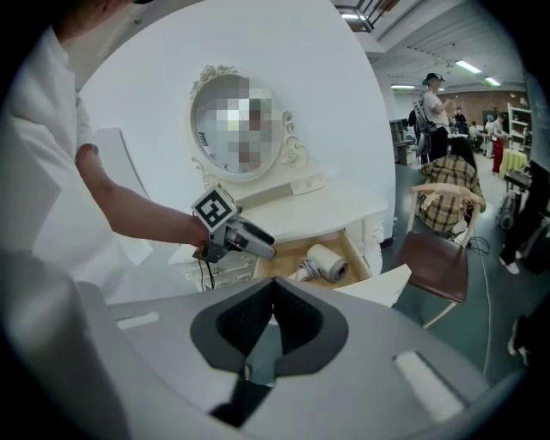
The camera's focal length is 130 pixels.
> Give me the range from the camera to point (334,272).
Close to 31 centimeters.
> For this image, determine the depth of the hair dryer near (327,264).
33 centimeters from the camera.
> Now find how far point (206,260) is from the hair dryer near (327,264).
Roughly 30 centimeters.
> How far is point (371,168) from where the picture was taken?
66 centimeters, roughly.
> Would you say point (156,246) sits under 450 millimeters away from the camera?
No.
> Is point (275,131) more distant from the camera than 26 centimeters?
Yes.
